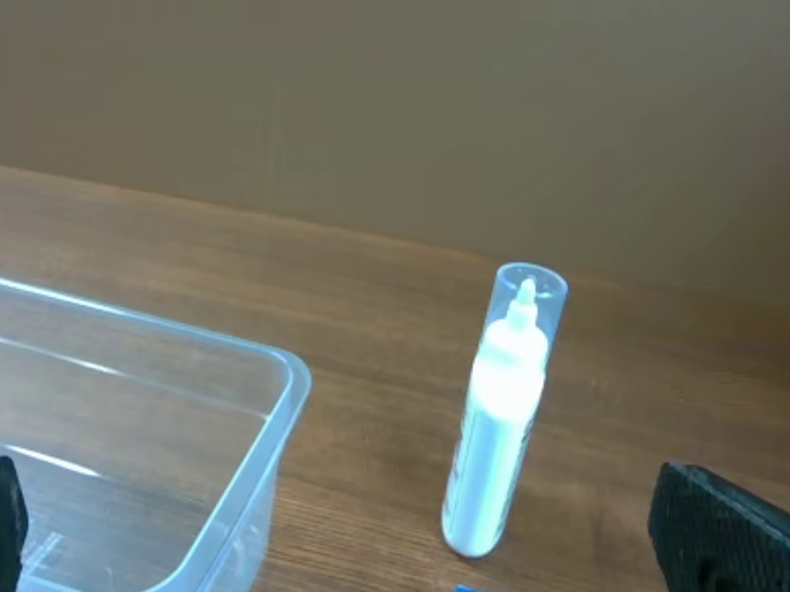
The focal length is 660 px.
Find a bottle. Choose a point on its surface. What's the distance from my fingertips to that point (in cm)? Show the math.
Where the fingertips would meet: at (354, 493), depth ≈ 9.5 cm
Bottle: at (526, 308), depth ≈ 26.9 cm
Ahead = object depth - fingertip depth = 26.9 - 9.5 = 17.4 cm
Right of the fingertips ≈ 7.0 cm
Down from the fingertips ≈ -1.2 cm
Distance = √(ahead² + right² + down²) = √(17.4² + 7.0² + (-1.2)²) = 18.8 cm
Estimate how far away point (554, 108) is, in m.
0.543
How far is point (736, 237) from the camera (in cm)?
55.5
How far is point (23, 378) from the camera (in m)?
0.387
